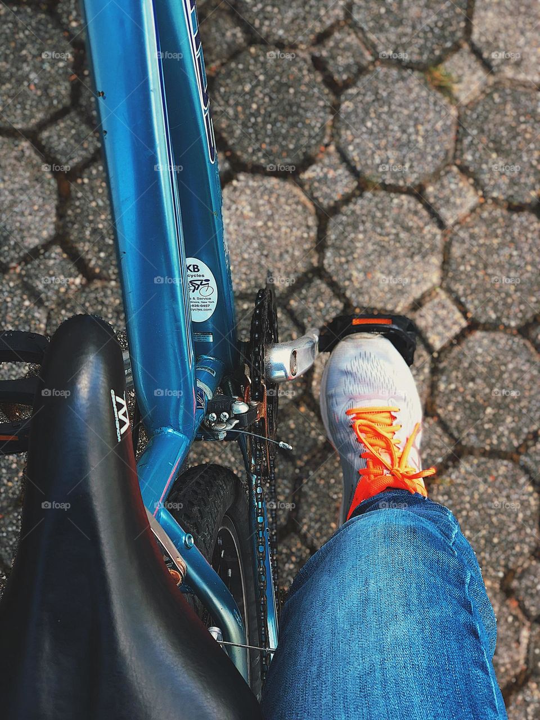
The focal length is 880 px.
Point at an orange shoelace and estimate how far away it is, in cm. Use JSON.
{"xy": [385, 454], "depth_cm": 93.6}
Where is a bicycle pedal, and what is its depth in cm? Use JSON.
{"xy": [375, 326], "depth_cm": 98.2}
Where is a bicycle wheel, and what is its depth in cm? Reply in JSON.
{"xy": [220, 542], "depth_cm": 84.8}
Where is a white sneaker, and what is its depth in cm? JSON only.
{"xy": [372, 419], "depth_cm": 95.8}
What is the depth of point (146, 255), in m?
0.672
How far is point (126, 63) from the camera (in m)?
0.629
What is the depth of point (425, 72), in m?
1.045
